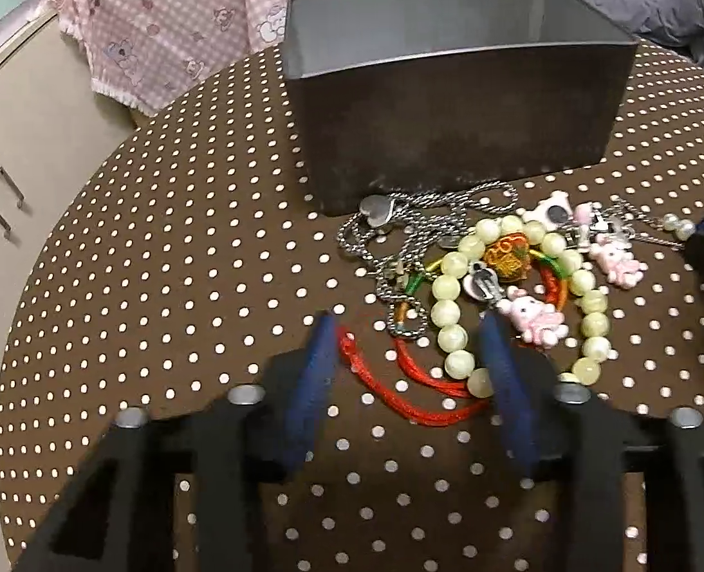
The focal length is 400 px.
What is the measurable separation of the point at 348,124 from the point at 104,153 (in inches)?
36.64

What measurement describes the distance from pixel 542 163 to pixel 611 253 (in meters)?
0.053

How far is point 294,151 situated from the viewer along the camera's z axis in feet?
0.634

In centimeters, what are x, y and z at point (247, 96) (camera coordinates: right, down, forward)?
(-7.1, -11.8, 22.9)

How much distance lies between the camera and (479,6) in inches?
6.58

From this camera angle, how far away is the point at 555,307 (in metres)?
0.125

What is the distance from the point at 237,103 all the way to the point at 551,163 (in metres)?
0.188

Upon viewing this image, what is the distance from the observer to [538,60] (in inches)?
4.34

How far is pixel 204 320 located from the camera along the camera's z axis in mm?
149

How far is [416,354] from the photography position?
130 mm

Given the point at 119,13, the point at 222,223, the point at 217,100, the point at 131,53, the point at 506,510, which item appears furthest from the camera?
the point at 131,53

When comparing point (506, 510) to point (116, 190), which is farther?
point (116, 190)

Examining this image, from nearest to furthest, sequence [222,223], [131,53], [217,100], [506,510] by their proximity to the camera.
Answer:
[506,510]
[222,223]
[217,100]
[131,53]

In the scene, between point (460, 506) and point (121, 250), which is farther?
point (121, 250)

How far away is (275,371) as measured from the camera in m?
0.090

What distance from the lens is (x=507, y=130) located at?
13.7cm

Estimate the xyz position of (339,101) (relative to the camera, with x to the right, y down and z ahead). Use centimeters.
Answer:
(-0.5, -5.9, 11.9)

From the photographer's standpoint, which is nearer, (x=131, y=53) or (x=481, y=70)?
(x=481, y=70)

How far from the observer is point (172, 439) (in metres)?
0.075

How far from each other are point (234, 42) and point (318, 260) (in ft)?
2.587

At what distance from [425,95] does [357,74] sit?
25 mm

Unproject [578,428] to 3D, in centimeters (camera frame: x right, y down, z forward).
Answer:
(4.0, 2.9, 6.2)

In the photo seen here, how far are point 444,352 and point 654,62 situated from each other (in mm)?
282
